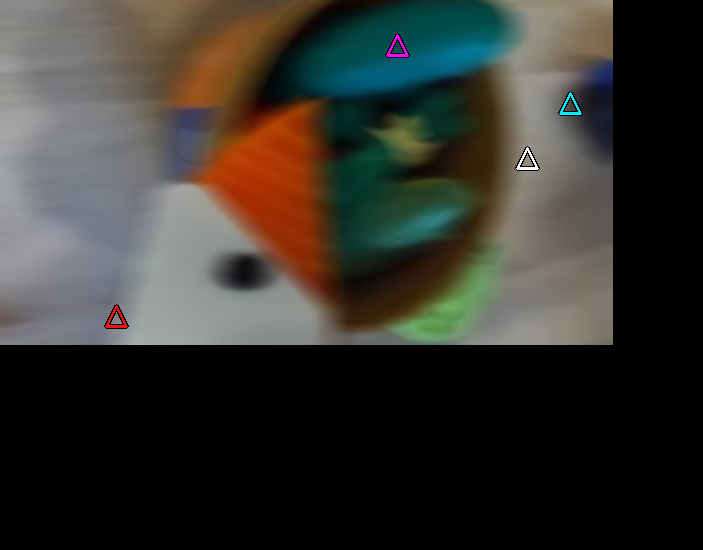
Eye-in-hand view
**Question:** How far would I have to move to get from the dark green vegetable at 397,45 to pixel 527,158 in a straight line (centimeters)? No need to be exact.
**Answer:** Approximately 23 cm.

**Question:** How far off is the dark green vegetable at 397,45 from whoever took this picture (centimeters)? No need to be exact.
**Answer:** Approximately 24 cm.

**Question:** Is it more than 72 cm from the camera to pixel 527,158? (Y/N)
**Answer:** N.

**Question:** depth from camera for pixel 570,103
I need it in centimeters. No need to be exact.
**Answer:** Approximately 45 cm.

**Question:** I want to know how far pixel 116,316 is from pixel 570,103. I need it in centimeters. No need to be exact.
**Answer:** Approximately 34 cm.

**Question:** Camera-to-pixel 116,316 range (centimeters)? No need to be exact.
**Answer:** Approximately 29 cm.

